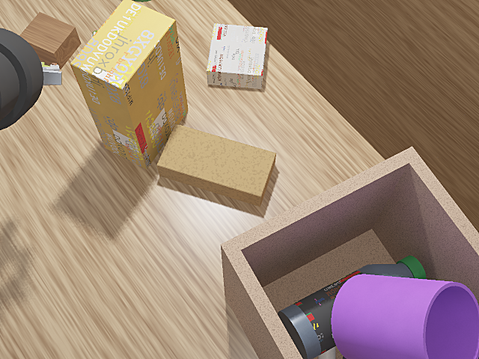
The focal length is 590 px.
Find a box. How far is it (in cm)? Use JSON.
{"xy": [217, 164], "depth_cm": 69.5}
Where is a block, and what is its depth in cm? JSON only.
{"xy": [52, 39], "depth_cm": 77.1}
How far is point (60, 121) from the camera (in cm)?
75.6
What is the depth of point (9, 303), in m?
0.654
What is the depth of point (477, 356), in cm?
47.9
